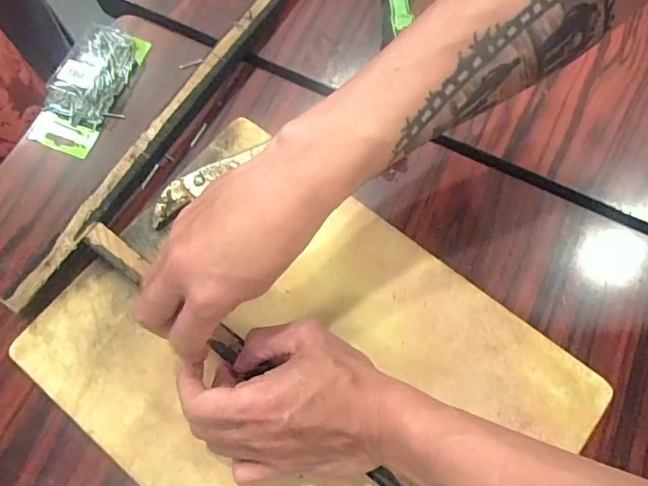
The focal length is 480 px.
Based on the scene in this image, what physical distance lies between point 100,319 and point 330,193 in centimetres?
20.7

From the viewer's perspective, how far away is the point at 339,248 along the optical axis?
372 mm

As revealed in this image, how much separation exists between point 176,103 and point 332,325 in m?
0.214

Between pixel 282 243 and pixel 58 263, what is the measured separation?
0.630ft

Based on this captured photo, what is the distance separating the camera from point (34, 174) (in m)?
0.404

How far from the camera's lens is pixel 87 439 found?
0.326 m

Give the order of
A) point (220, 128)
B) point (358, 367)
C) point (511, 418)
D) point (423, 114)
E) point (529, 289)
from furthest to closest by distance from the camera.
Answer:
point (220, 128) > point (529, 289) > point (511, 418) > point (358, 367) > point (423, 114)

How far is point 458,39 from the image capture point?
9.82 inches

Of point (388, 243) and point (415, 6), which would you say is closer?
point (388, 243)

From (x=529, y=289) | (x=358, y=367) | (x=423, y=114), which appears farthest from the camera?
(x=529, y=289)

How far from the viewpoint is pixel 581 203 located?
39.0cm

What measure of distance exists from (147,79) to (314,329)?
28.6 centimetres

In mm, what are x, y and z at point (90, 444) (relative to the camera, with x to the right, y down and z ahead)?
(-158, 136, 325)

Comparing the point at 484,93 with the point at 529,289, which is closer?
the point at 484,93

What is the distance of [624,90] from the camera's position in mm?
419

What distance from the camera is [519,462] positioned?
0.700ft

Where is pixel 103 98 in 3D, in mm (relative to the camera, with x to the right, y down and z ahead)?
(-192, -127, 420)

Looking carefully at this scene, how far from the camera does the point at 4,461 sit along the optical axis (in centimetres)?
32.9

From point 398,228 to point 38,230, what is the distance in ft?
0.946

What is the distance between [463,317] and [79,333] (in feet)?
0.916

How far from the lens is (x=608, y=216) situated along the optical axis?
38.8cm

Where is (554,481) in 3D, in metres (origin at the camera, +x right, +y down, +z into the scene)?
(0.095, 0.098, 0.198)

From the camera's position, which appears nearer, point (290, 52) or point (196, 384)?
point (196, 384)
